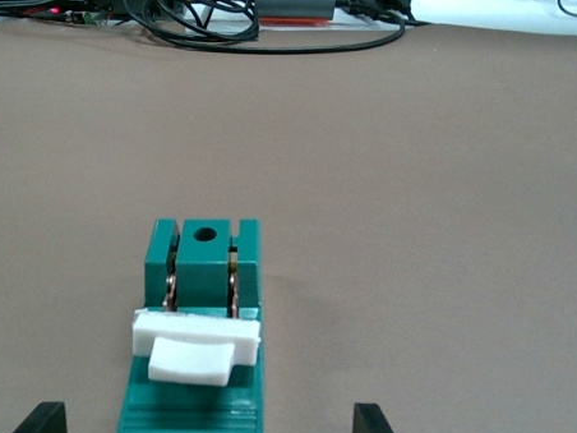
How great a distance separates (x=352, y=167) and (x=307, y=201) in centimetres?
4.9

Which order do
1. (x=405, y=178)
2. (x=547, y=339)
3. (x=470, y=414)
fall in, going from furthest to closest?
(x=405, y=178) → (x=547, y=339) → (x=470, y=414)

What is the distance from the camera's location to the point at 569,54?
0.513 metres

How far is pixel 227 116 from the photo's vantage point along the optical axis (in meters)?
0.376

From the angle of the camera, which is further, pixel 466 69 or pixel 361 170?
pixel 466 69

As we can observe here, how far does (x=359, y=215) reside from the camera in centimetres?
27.9

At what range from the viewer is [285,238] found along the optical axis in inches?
10.22

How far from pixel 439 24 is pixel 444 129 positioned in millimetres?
272

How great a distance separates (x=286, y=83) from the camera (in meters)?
0.431

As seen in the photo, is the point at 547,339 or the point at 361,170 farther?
the point at 361,170

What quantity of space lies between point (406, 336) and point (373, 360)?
0.82 inches

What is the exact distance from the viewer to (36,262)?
235mm

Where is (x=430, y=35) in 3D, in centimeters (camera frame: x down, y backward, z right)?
(-19.3, -55.5, 15.1)

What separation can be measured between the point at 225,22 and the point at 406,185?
36.8 centimetres

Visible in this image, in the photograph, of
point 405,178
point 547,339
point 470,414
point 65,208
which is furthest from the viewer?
point 405,178

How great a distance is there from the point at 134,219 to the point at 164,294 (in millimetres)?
105

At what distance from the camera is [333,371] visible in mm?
192

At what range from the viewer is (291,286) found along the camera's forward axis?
0.230 metres

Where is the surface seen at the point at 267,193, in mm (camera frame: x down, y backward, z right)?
(-13, -293, -13)

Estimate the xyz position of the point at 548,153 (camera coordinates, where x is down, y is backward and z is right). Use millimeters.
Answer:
(-41, -345, 172)

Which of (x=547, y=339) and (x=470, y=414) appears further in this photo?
(x=547, y=339)

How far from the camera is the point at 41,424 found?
0.407ft

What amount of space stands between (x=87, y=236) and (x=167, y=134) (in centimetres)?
12.0
